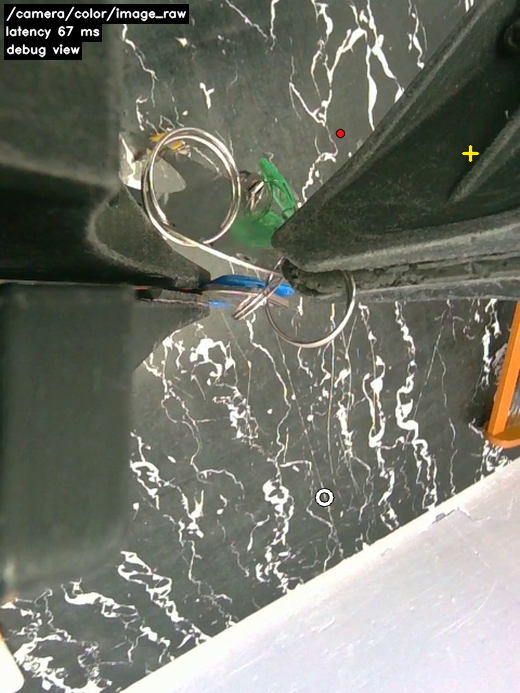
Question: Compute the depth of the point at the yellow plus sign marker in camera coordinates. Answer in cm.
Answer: 9.4 cm

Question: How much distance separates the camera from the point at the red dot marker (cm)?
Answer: 35.6 cm

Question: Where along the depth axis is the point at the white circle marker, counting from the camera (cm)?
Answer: 54.9 cm

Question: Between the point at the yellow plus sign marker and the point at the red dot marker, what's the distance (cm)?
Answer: 29.2 cm

